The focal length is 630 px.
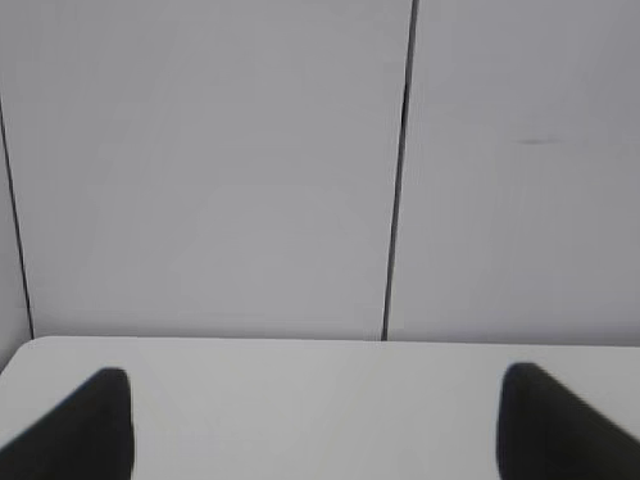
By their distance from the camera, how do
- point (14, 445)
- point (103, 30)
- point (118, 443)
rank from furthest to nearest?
point (103, 30), point (118, 443), point (14, 445)

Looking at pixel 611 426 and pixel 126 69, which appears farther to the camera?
pixel 126 69

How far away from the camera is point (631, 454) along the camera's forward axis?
3.45 inches

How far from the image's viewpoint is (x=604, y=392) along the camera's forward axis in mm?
626

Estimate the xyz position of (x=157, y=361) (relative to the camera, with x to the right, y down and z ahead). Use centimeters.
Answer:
(-16.6, 12.4, 64.4)

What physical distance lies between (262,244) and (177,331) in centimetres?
14.4

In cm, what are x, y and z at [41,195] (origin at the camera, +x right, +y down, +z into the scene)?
(-27.7, -4.4, 62.2)

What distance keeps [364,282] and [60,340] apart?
0.331 m

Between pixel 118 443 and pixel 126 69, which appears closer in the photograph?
pixel 118 443

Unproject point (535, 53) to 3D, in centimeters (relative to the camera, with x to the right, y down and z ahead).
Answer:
(19.5, -16.9, 57.7)

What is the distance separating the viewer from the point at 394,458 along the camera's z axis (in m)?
0.529

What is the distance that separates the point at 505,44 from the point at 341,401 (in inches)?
14.14

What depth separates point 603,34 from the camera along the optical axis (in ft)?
1.878

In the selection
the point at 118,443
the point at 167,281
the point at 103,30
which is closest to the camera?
the point at 118,443

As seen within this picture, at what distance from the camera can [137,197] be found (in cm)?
62.4

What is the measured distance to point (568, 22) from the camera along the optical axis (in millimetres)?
567

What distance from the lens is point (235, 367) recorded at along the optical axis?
639mm

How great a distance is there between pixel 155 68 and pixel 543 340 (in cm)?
50.0

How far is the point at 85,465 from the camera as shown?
0.317 feet

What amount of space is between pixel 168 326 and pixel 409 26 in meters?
0.397

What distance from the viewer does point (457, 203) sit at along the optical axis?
2.087 ft

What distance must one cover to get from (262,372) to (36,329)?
0.852 ft

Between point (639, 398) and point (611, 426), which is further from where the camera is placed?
point (639, 398)
